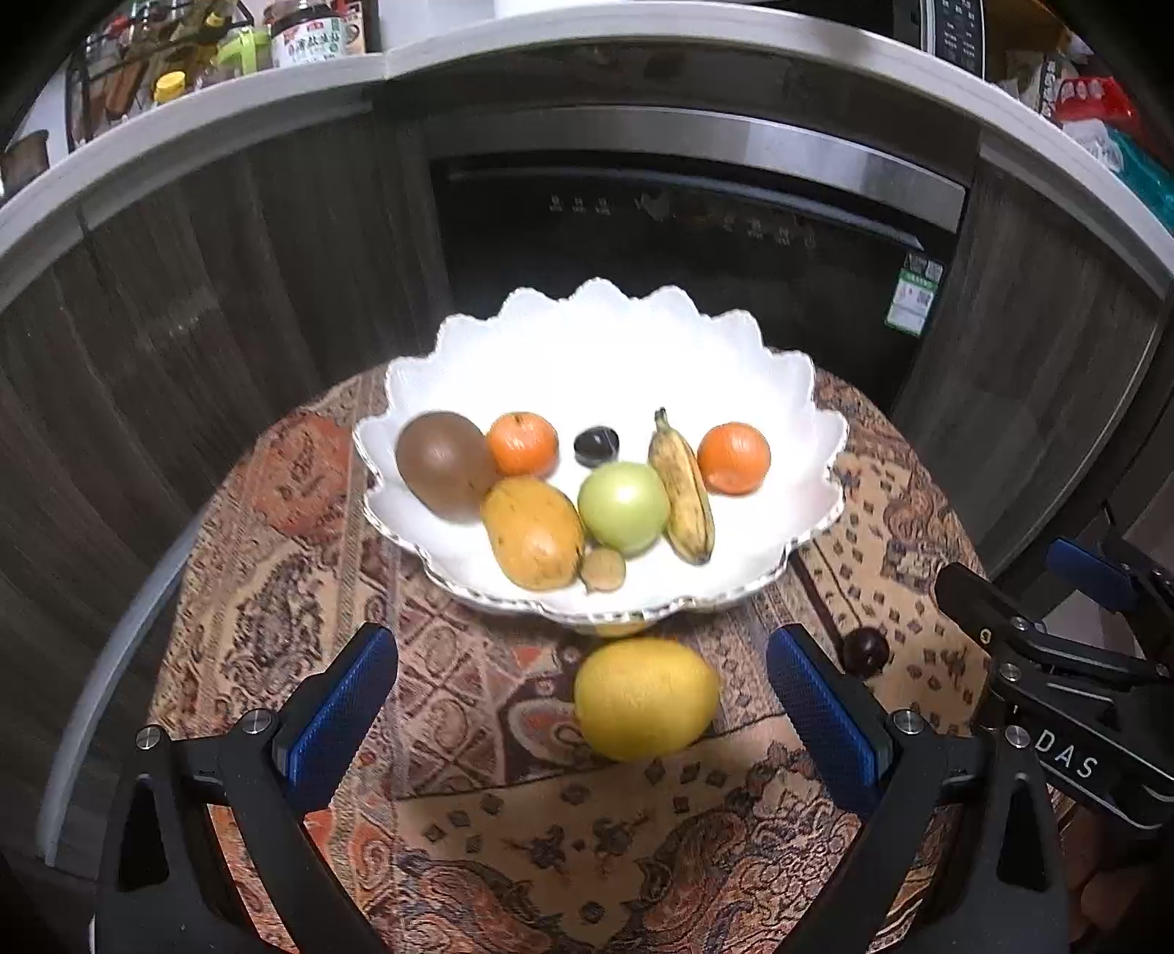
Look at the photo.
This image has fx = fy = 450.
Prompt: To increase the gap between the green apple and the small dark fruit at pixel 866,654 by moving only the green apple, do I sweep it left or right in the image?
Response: left

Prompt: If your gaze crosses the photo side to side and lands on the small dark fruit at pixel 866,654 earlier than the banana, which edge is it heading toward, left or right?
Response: left

